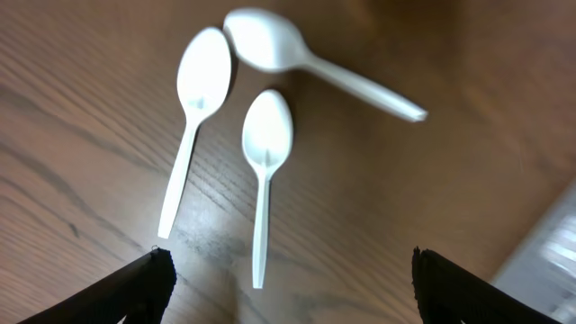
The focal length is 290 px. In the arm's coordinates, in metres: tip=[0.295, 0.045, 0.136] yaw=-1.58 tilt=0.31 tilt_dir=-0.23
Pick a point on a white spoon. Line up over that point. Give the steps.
White spoon: pixel (271, 48)
Going straight down, the gripper lands at: (276, 176)
Offset right in the picture: about -0.004 m
Offset up in the picture: about 0.099 m
Picture right, in the arm's axes = (cos(yaw), sin(yaw)) = (cos(-1.58), sin(-1.58)) = (-0.009, -1.000)
Picture up, in the arm's axes = (-sin(yaw), cos(yaw)) = (1.000, -0.009)
Move = offset right * picture right + offset up * picture up = -0.004 * (-0.009, -1.000) + 0.099 * (1.000, -0.009) = (0.099, 0.003) m
Goal = tip + move = (0.295, 0.045) + (0.099, 0.003) = (0.394, 0.048) m
Length of the move = sqrt(0.099^2 + 0.003^2) = 0.099 m
Already lined up (within 0.02 m)? 0.099 >= 0.02, so no
